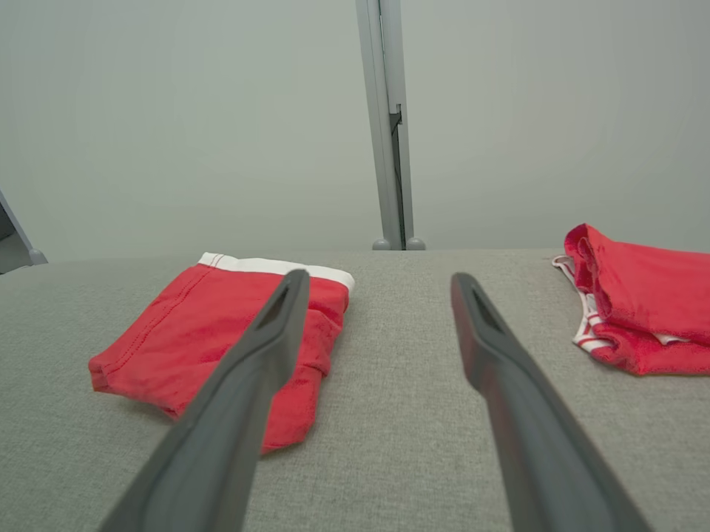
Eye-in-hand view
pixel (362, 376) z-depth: 10.3 in
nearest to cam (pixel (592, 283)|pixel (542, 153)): pixel (592, 283)
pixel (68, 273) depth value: 21.1 in
